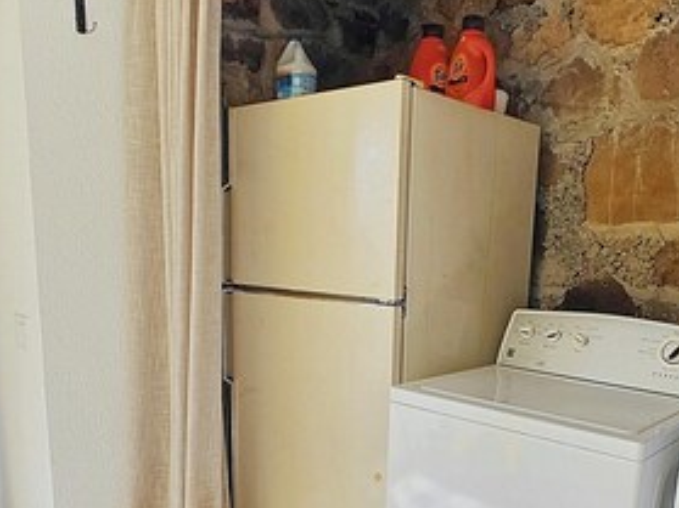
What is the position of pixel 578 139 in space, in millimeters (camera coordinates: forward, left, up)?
(2197, -814, 367)

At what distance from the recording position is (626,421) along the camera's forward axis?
1312mm

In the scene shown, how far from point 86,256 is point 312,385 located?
0.83m

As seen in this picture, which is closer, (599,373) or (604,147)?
(599,373)

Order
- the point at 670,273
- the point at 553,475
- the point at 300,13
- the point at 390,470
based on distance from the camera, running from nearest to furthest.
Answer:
the point at 553,475 < the point at 390,470 < the point at 670,273 < the point at 300,13

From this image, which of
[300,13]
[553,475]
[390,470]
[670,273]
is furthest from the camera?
[300,13]

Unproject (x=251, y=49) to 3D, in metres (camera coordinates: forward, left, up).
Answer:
(2.47, 0.29, 0.68)

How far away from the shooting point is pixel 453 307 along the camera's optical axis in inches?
77.0

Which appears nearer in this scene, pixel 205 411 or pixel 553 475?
pixel 553 475

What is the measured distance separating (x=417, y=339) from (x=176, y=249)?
0.77 metres

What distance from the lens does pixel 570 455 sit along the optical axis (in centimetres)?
126

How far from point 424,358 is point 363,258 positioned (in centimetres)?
34

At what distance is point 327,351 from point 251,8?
1.28 m

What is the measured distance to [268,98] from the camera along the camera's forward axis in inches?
98.8

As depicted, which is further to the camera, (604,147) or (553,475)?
(604,147)

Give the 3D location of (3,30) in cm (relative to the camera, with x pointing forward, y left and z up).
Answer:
(215, 97, 62)

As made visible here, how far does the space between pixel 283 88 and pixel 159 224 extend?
613 millimetres

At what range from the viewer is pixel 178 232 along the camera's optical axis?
78.3 inches

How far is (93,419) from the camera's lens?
7.09ft

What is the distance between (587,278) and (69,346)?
172cm

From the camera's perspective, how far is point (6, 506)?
7.73ft

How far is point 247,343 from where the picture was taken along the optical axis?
7.27 ft

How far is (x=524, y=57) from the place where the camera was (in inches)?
92.9
